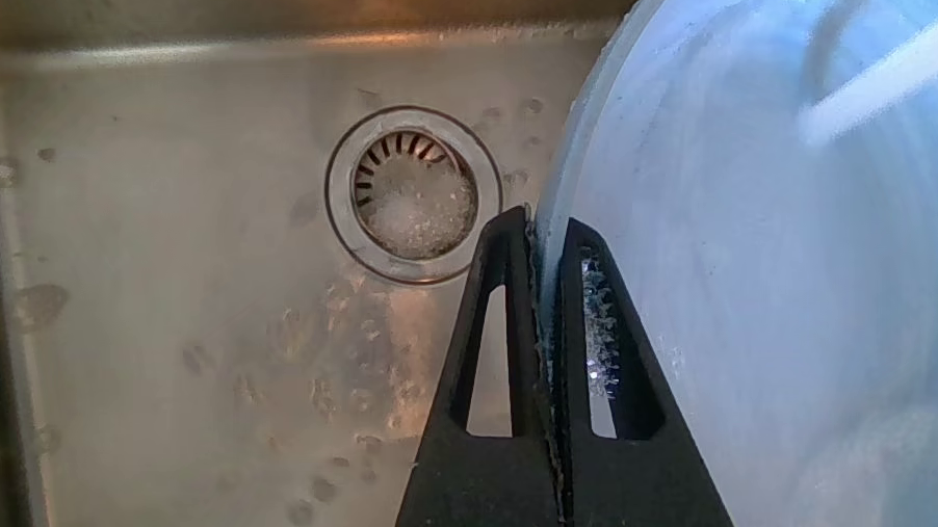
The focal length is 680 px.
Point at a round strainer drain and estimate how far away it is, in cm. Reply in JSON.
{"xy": [412, 175], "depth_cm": 41.5}
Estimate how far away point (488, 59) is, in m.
0.432
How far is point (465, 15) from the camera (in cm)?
40.4
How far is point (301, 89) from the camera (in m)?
0.395
